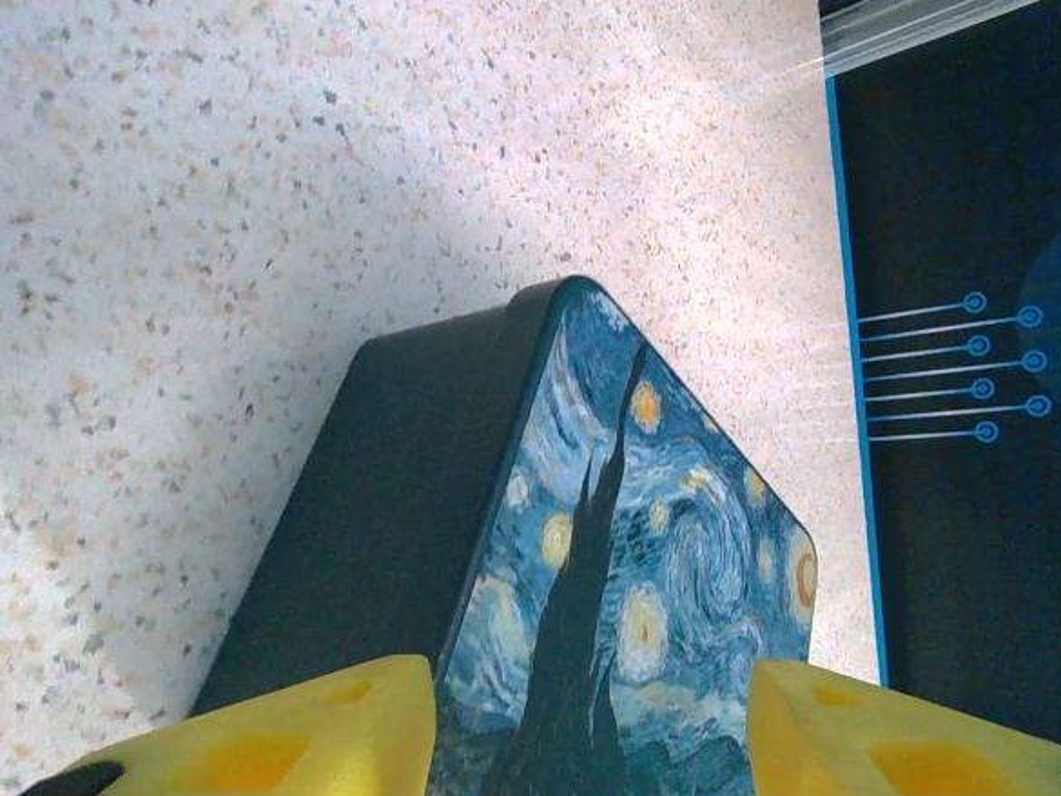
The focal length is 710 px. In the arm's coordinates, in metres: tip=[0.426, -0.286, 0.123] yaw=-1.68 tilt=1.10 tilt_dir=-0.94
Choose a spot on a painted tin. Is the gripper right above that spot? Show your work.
Painted tin: pixel (653, 601)
Where the gripper would land: (187, 637)
Offset right in the image ≈ 0.076 m
Offset up in the image ≈ 0.007 m
Image right, in the arm's axes = (cos(yaw), sin(yaw)) = (cos(-1.68), sin(-1.68)) = (-0.109, -0.994)
Image up, in the arm's axes = (-sin(yaw), cos(yaw)) = (0.994, -0.109)
Move = offset right · image right + offset up · image up = 0.076 · (-0.109, -0.994) + 0.007 · (0.994, -0.109) = (-0.001, -0.076) m
New position = tip + move = (0.426, -0.286) + (-0.001, -0.076) = (0.425, -0.362) m
Length of the move = √((-0.001)² + (-0.076)²) = 0.076 m
Lined up (within 0.02 m)? 0.076 ≥ 0.02, so no
